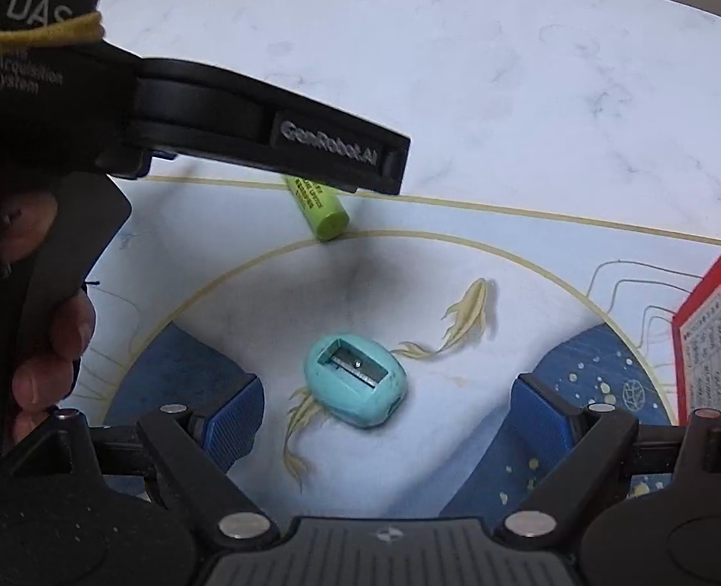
- How far does the point at (429,53) lie from the point of view of this shot (centimeters)? Return JSON.
- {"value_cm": 29.4}
- Based on this photo, what's the distance between the point at (488,218) and the point at (429,53) (centimeters)? Return JSON.
- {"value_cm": 14.3}
- For the log: distance between the point at (443,388) and the point at (305,456) (centimeters)? Return JSON.
- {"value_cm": 5.9}
- In the actual world, the point at (275,490) is how far from the point at (442,452) (centimeters)? Return JSON.
- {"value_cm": 6.4}
- Where along the depth axis is the point at (442,452), counting from the camera (centimeters)? Return JSON.
- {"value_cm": 17.3}
- Camera-to-point at (443,388) range (centimeters)? Return JSON.
- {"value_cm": 18.5}
